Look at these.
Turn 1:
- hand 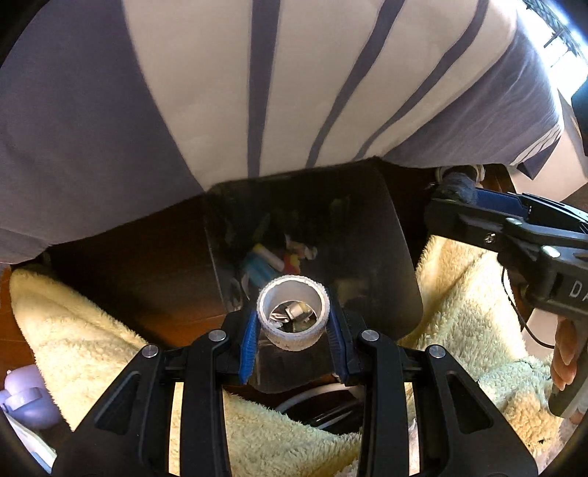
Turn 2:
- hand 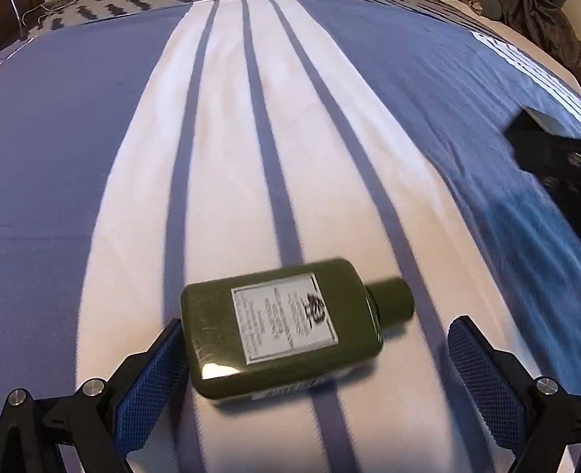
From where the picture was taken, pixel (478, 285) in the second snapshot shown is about 13.5 cm away.
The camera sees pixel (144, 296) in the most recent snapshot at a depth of 12.6 cm.
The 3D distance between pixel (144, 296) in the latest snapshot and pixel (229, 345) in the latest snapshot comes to 5.7 cm.
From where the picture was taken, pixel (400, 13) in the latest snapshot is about 51.7 cm away.
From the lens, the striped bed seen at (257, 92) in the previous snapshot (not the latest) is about 9.3 cm away.
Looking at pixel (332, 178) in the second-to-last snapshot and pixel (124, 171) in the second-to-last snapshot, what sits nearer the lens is pixel (124, 171) in the second-to-last snapshot.
